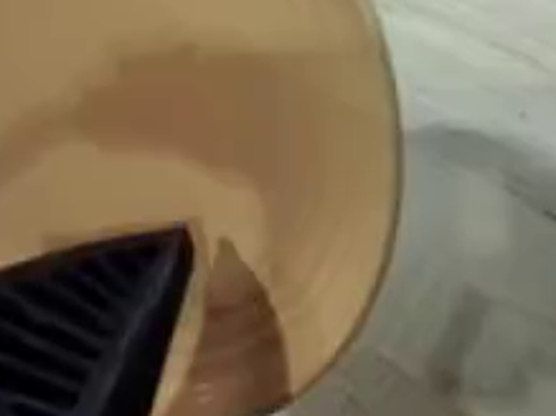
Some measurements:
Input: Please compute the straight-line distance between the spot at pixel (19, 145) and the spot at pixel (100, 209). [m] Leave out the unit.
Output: 0.026
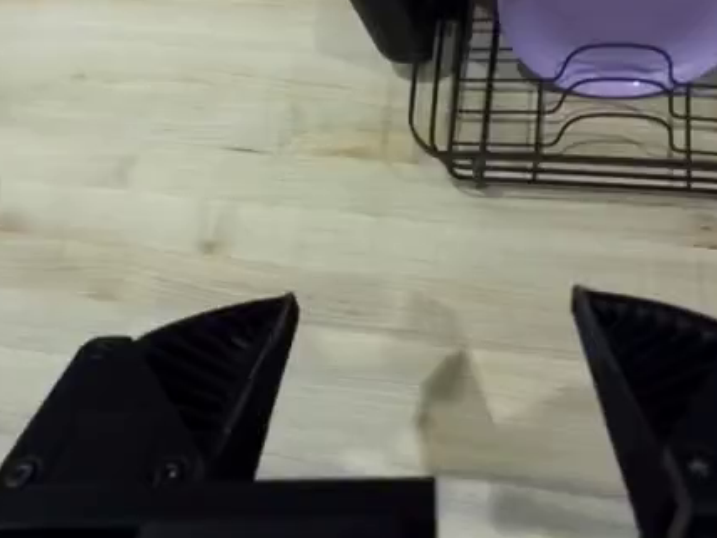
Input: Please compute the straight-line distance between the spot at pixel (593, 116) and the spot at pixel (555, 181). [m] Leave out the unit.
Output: 0.062
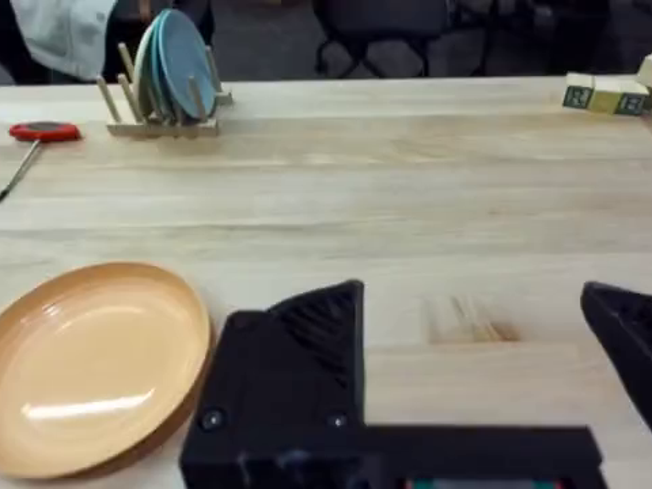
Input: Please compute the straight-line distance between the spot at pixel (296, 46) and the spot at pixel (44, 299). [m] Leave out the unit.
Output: 2.476
